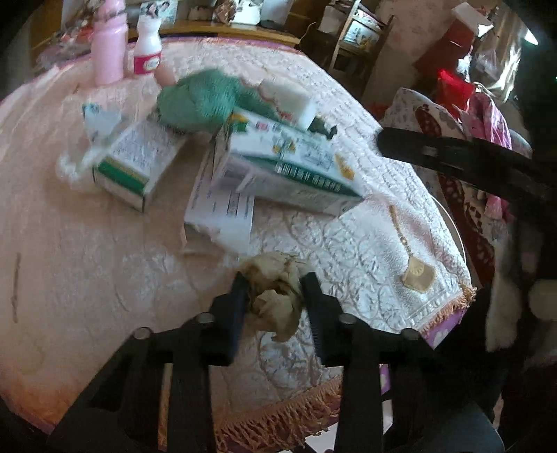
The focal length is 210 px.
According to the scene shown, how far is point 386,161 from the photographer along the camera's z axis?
0.924 ft

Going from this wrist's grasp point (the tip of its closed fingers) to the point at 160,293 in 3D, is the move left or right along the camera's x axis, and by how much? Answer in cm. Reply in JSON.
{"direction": "left", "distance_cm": 7.3}

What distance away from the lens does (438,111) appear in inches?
23.02

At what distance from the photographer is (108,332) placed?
9.3 centimetres

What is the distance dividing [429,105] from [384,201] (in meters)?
0.789

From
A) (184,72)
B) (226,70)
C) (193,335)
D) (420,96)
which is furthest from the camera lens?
(420,96)

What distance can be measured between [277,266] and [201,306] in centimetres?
5.6

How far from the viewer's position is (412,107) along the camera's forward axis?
68.0 cm

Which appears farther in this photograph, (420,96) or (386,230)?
(420,96)

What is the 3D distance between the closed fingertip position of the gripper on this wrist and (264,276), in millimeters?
24

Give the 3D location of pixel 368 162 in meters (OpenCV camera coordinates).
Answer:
(0.124, -0.088, 0.260)

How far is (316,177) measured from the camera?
0.462 ft

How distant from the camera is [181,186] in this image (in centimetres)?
16.1

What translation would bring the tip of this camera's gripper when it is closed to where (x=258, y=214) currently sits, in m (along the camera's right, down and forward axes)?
(-0.013, -0.045, 0.037)

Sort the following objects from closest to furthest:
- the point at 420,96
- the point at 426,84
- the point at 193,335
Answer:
the point at 193,335, the point at 420,96, the point at 426,84

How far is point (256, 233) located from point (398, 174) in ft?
0.790

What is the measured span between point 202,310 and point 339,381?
105mm

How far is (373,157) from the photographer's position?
0.272 metres

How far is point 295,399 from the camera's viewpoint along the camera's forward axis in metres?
0.104

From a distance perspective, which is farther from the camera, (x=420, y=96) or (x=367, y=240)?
(x=420, y=96)

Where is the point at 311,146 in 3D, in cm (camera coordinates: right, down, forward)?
(2.6, -6.1, 15.1)

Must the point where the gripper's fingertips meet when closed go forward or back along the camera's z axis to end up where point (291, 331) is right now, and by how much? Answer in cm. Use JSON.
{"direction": "back", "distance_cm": 2.8}

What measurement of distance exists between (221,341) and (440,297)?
0.774 feet

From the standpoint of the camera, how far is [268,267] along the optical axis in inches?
4.42

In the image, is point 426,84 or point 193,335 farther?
point 426,84

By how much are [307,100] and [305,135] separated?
0.048 metres

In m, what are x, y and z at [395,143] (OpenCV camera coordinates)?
(0.067, -0.047, 0.100)
